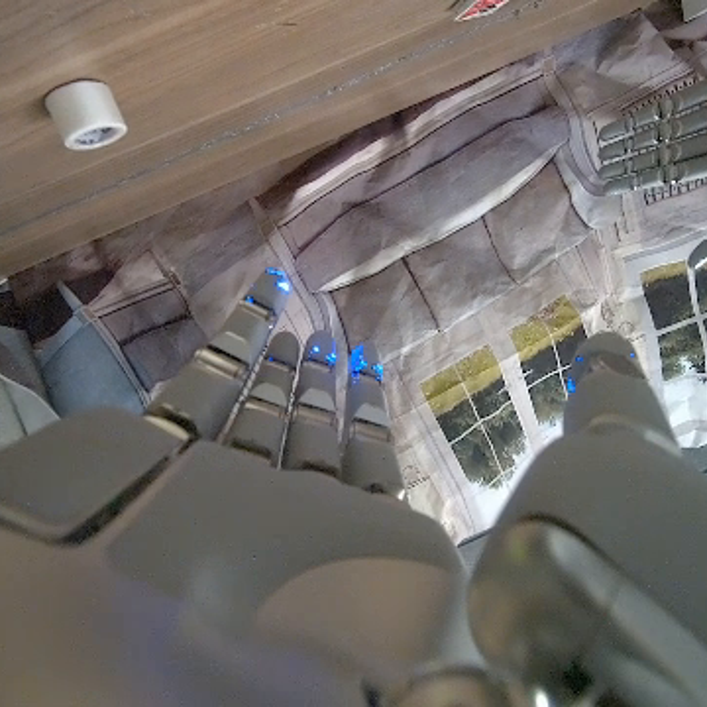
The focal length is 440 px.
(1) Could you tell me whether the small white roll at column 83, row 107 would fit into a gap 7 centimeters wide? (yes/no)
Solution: yes
